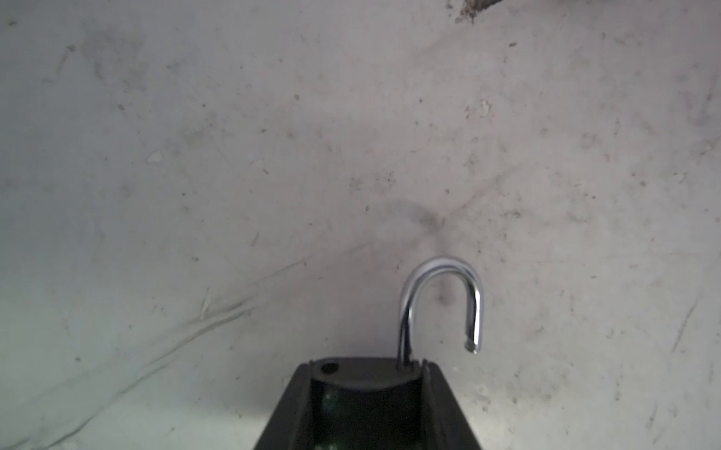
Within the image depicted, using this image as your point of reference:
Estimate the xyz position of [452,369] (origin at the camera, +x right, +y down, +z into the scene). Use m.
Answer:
(0.033, 0.047, 0.111)

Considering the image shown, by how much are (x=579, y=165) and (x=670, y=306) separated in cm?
5.9

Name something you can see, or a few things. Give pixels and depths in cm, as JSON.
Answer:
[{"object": "dark padlock", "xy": [366, 414], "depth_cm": 8.4}]

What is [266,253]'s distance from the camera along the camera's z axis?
108 mm

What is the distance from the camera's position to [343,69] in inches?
4.09

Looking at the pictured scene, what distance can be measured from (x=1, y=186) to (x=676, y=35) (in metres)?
0.237

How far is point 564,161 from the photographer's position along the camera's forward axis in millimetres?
107

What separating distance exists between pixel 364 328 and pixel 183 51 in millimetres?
107

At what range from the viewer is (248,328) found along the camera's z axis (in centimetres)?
10.9

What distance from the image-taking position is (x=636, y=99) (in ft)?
0.347

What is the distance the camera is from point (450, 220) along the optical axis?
4.24 inches

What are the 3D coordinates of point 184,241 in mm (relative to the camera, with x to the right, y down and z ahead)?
(-59, 5, 107)

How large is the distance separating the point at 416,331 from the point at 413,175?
51 millimetres

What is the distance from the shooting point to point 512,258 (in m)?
0.109

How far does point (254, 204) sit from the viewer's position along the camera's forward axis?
0.107 meters
